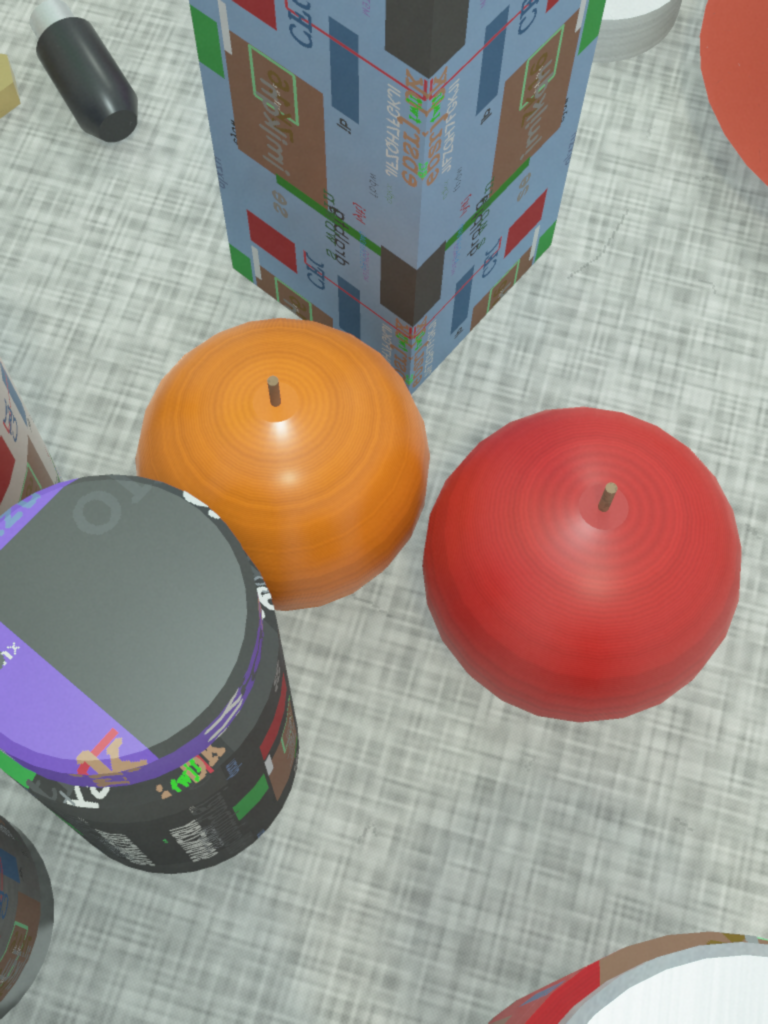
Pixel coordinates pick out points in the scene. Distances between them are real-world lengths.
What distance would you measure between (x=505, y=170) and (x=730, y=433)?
0.105m

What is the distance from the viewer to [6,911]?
28.0cm

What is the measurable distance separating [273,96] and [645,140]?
0.517 ft

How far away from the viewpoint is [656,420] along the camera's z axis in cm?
37.8

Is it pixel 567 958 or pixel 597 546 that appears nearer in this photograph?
pixel 597 546

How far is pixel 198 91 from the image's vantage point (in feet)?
1.382

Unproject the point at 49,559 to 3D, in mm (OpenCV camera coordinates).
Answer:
(-60, 9, 239)

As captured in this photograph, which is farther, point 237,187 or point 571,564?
point 237,187

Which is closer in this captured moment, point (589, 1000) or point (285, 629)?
point (589, 1000)

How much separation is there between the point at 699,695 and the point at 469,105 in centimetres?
16.2

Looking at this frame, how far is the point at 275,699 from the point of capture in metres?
0.261

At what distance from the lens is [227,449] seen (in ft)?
0.984

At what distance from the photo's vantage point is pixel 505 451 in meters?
0.305

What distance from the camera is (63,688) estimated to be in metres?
0.230

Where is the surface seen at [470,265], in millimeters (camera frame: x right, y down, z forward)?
(23, -65, 349)

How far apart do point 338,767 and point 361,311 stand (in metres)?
0.121

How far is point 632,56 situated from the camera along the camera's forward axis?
0.428m

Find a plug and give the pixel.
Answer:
[84,72]
